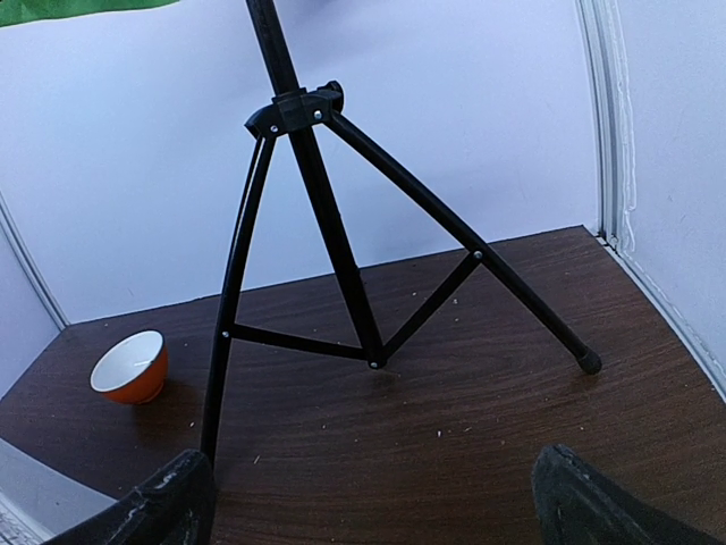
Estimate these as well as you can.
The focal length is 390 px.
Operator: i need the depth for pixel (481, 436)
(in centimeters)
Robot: ~27.9cm.
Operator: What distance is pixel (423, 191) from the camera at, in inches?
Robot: ~10.3in.
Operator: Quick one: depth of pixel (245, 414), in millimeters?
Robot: ~368mm.
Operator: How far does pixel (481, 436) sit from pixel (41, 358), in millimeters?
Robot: ~881mm.
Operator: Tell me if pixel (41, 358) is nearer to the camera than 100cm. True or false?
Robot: True.
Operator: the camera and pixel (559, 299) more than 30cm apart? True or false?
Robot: True.
